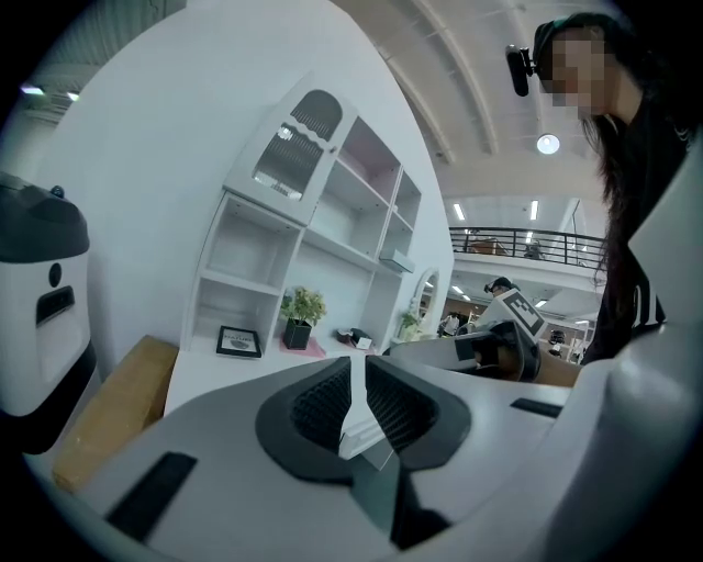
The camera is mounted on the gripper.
Operator: Which object lies further away from the lens, the spot at pixel (208, 318) or the spot at pixel (275, 131)?
A) the spot at pixel (275, 131)
B) the spot at pixel (208, 318)
Robot: B) the spot at pixel (208, 318)
Operator: Say which is more distant from the camera: the spot at pixel (296, 300) or the spot at pixel (437, 300).
A) the spot at pixel (296, 300)
B) the spot at pixel (437, 300)
Robot: B) the spot at pixel (437, 300)
Operator: Quick one: the spot at pixel (465, 205) nearer the lens than the spot at pixel (376, 362)?
A) No
B) Yes
Robot: A) No
Operator: I need to know: is the spot at pixel (355, 372) over 16 inches from the camera?
A) No
B) Yes
Robot: B) Yes
Operator: How far from the spot at pixel (296, 300) is the spot at pixel (465, 205)?
A) 28.3 inches
B) 221.4 inches
C) 56.2 inches
D) 111.5 inches
Robot: B) 221.4 inches
Operator: I want to know how far the spot at pixel (376, 362) is from the spot at pixel (355, 372).
A) 49.8 inches
B) 26.6 inches
C) 93.2 inches
D) 174.5 inches
Robot: B) 26.6 inches
Operator: What's the 3D distance the spot at pixel (437, 300) to the spot at pixel (275, 131)?
A) 185.7 inches
B) 92.4 inches
C) 263.2 inches
D) 131.0 inches
Robot: B) 92.4 inches
